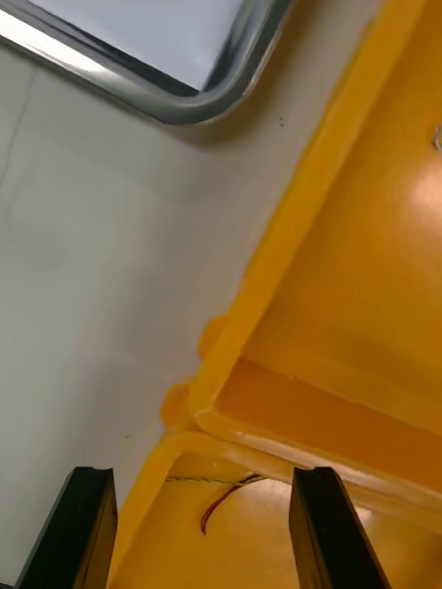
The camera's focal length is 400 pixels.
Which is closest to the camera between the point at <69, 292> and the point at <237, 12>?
the point at <237, 12>
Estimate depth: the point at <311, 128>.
approximately 233 millimetres
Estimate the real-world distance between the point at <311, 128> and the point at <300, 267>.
approximately 85 millimetres
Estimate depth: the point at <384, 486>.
approximately 245 millimetres
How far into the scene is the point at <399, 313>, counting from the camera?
approximately 275 millimetres
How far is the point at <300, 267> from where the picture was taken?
approximately 261 millimetres
